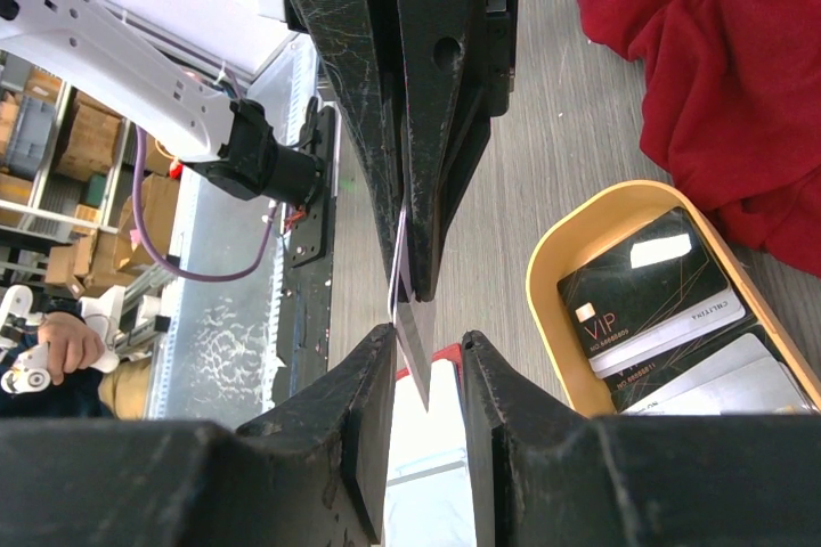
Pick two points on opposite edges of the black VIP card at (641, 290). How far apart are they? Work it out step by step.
Physical size ≈ 5.1 cm
Endpoints: (617, 244), (659, 322)
Size in pixels = √((659 - 617)² + (322 - 244)²) = 89 px
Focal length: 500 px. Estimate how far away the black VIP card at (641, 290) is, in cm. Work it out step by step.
Distance from the camera = focal length × physical size / size in pixels = 500 × 5.1 / 89 = 28.7 cm
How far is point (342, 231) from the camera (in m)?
0.538
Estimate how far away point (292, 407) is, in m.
0.087
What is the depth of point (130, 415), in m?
0.967
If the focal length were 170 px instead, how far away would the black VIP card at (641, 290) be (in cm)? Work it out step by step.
Distance from the camera = focal length × physical size / size in pixels = 170 × 5.1 / 89 = 9.7 cm
